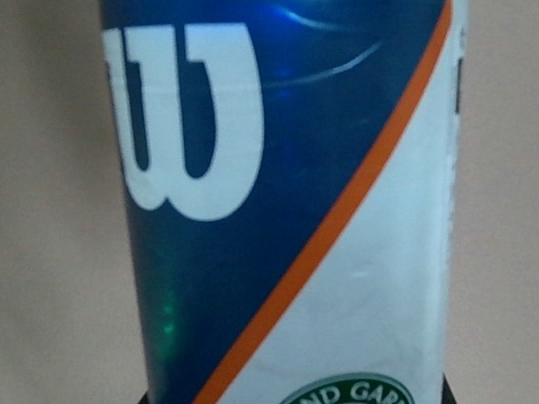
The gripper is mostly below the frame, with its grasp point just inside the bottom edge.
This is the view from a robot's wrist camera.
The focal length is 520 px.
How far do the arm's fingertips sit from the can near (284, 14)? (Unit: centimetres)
12 centimetres.
